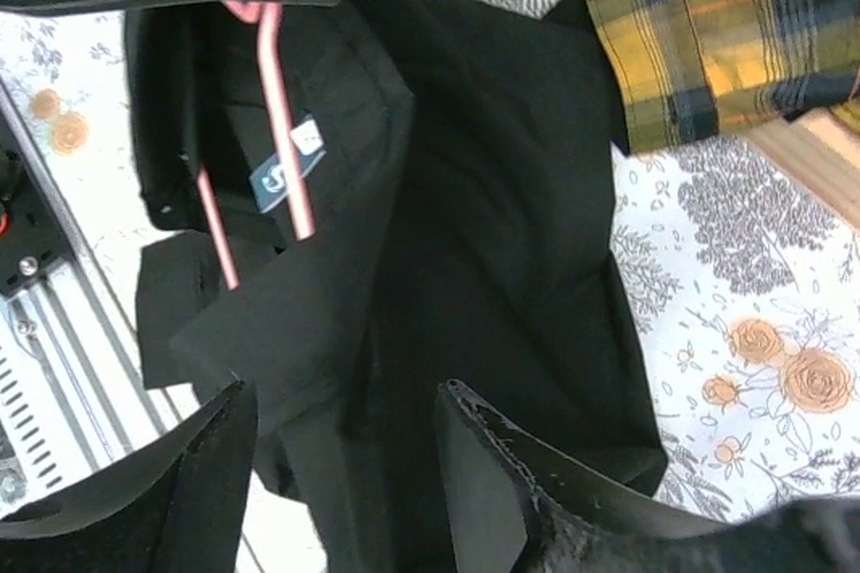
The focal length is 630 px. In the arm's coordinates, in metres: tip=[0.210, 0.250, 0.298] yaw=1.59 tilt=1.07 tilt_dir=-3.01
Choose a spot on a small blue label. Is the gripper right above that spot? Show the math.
Small blue label: at (267, 179)
Where the gripper would land: (361, 392)
Gap right in the picture ≈ -0.037 m
Gap up in the picture ≈ 0.072 m
Picture right, in the arm's axes = (cos(yaw), sin(yaw)) = (cos(1.59), sin(1.59)) = (-0.019, 1.000)
Picture up, in the arm's axes = (-sin(yaw), cos(yaw)) = (-1.000, -0.019)
Move = gap right × picture right + gap up × picture up = -0.037 × (-0.019, 1.000) + 0.072 × (-1.000, -0.019) = (-0.071, -0.038) m
Goal = tip + move = (0.210, 0.250) + (-0.071, -0.038) = (0.139, 0.212) m
Distance to move = √((-0.071)² + (-0.038)²) = 0.081 m
Lined up (within 0.02 m)? 0.081 ≥ 0.02, so no
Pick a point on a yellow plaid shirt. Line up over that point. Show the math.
Yellow plaid shirt: at (728, 23)
Where the gripper would land: (361, 392)
Gap right in the picture ≈ 0.173 m
Gap up in the picture ≈ 0.215 m
Picture right, in the arm's axes = (cos(yaw), sin(yaw)) = (cos(1.59), sin(1.59)) = (-0.019, 1.000)
Picture up, in the arm's axes = (-sin(yaw), cos(yaw)) = (-1.000, -0.019)
Move = gap right × picture right + gap up × picture up = 0.173 × (-0.019, 1.000) + 0.215 × (-1.000, -0.019) = (-0.218, 0.169) m
Goal = tip + move = (0.210, 0.250) + (-0.218, 0.169) = (-0.008, 0.419) m
Distance to move = √((-0.218)² + 0.169²) = 0.276 m
Lined up before moving (within 0.02 m)? 0.276 ≥ 0.02, so no
